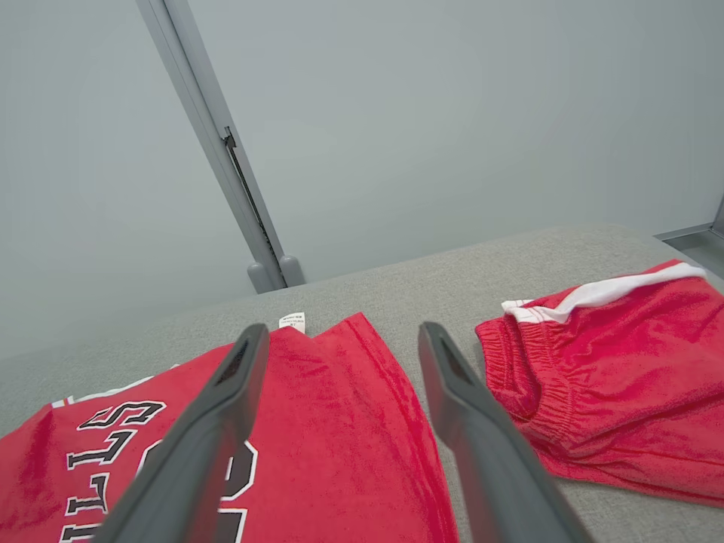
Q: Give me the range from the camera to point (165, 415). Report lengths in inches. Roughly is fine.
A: 10 inches
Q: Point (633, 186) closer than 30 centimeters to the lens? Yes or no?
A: No
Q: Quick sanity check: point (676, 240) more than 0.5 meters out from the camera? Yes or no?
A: Yes
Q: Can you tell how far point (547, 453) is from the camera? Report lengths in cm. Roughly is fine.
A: 22 centimeters
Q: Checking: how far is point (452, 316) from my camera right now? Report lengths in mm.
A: 340 millimeters
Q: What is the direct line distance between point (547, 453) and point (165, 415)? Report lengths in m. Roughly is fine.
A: 0.26 meters
